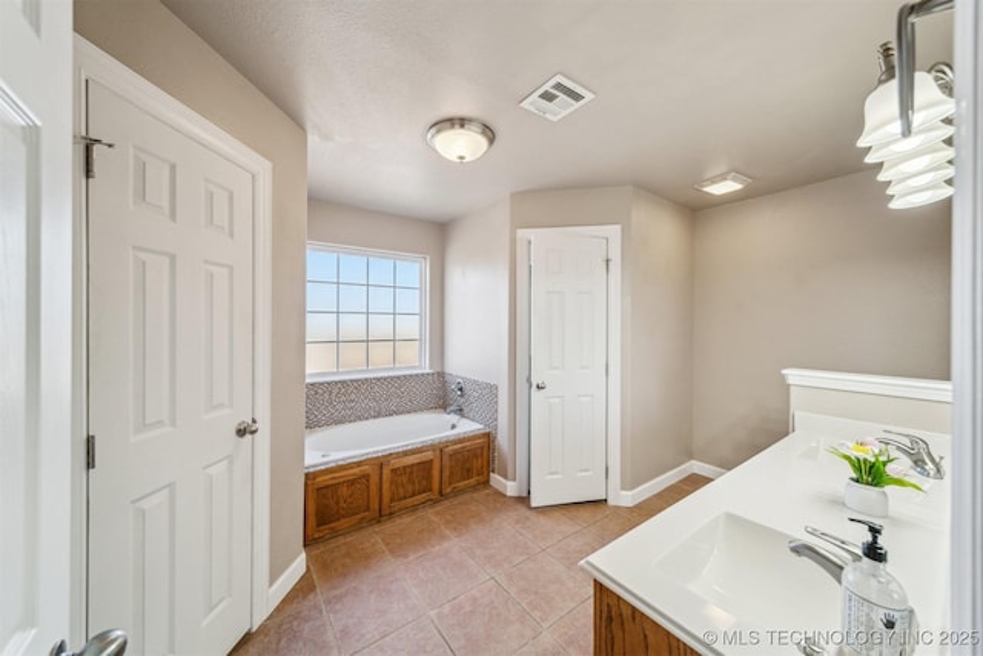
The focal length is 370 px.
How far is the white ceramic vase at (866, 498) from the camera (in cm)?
108.9
